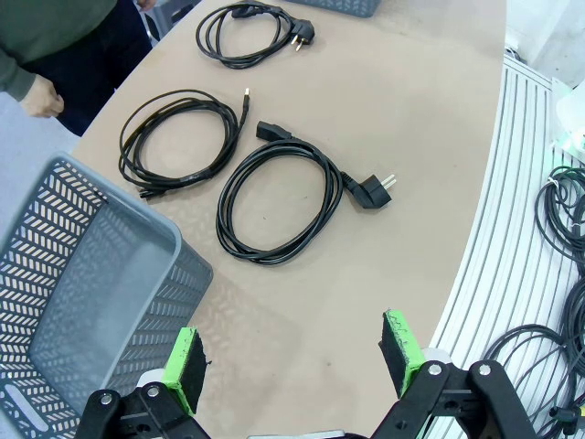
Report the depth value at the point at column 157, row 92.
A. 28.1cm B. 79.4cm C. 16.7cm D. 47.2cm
D

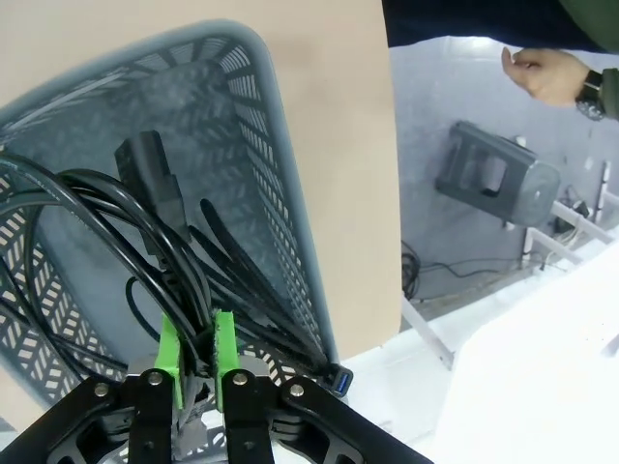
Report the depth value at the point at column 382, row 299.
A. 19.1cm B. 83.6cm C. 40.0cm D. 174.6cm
C

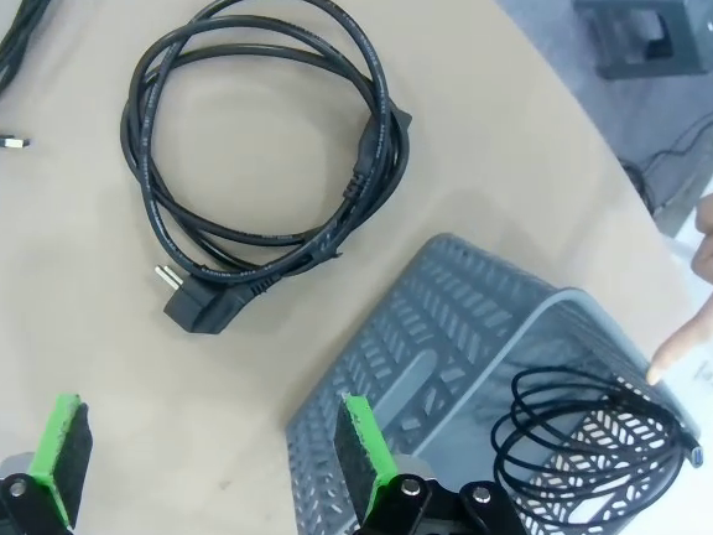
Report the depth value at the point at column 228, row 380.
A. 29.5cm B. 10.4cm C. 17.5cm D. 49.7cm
A

